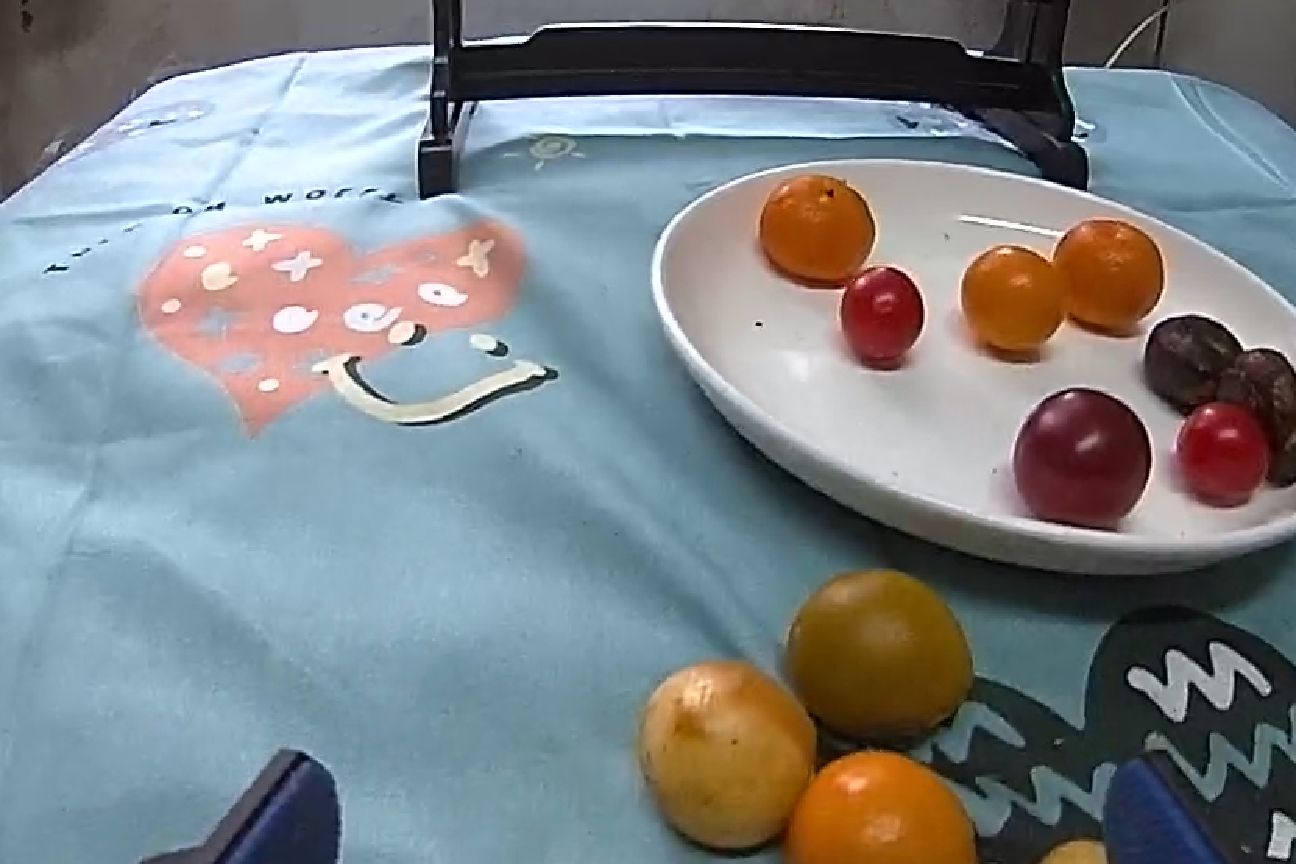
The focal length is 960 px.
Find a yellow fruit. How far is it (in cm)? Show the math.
Pixel: (721, 730)
Edge pixels: (644, 709), (799, 797)
Size in the image = sqrt((799 - 644)^2 + (797 - 709)^2) = 178 px
Real size: about 3.5 cm
Depth = focal length * real size / size in the image = 960 * 3.5 / 178 = 18.9 cm
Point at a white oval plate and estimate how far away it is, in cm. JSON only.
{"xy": [913, 442], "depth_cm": 29.2}
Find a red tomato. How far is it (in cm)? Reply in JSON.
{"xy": [1225, 456], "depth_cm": 26.2}
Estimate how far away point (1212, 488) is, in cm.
26.7
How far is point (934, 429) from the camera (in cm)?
29.8
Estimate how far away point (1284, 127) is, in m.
0.627
